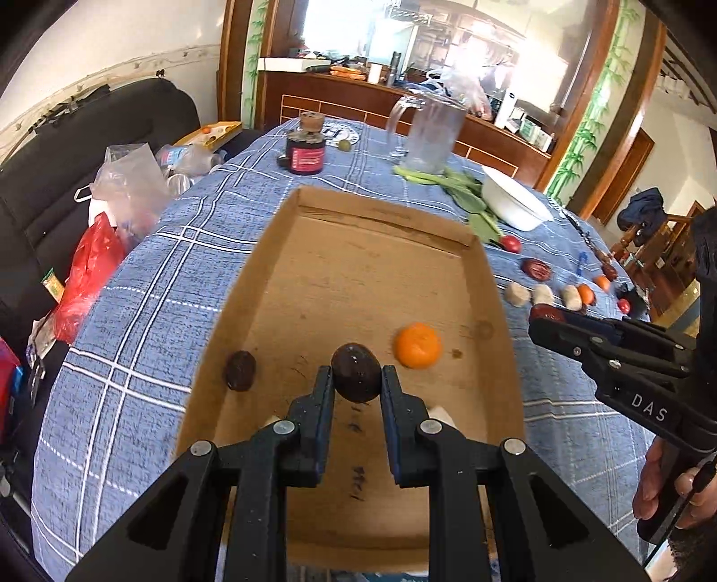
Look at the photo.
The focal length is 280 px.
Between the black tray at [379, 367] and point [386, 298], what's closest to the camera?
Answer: Not found.
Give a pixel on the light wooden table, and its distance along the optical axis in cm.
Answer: Not found.
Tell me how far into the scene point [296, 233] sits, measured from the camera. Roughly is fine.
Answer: Approx. 27 cm.
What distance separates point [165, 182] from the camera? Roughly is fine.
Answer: Approx. 55 cm.
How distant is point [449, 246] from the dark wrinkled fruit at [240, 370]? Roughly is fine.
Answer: Approx. 25 cm.
